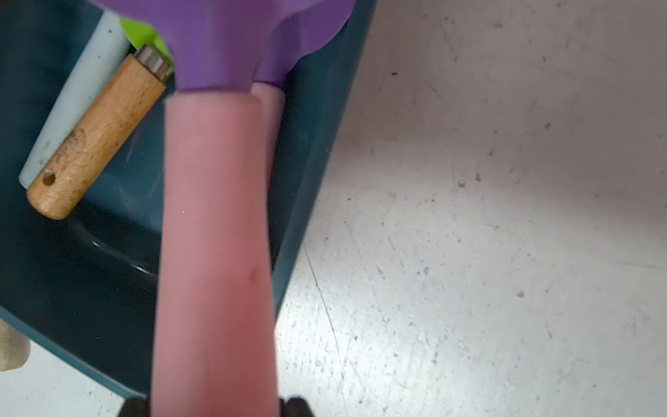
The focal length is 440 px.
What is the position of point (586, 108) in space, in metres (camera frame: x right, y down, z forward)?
(0.089, -0.035, 0.189)

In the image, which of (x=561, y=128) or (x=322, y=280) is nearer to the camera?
(x=561, y=128)

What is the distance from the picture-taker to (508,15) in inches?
7.35

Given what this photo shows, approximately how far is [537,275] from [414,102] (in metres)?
0.079

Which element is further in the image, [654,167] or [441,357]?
[441,357]

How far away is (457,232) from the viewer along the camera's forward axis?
202 millimetres

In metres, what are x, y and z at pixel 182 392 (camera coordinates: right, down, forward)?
(-0.024, 0.027, 0.067)

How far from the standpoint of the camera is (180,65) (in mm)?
75

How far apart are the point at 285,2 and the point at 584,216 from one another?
154 millimetres

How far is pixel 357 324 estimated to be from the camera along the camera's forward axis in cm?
21.5

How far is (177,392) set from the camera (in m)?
0.067

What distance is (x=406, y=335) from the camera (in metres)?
0.212

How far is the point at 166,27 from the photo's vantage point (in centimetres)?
7.3

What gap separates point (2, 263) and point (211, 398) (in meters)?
0.178

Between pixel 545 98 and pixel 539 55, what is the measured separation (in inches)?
0.60

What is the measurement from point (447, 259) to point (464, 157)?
0.040 meters

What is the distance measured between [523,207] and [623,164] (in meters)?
0.034

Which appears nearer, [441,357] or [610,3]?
[610,3]

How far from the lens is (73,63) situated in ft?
0.669

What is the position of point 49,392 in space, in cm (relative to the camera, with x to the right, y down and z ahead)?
(-17.7, 10.9, 25.4)

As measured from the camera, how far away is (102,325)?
7.29 inches
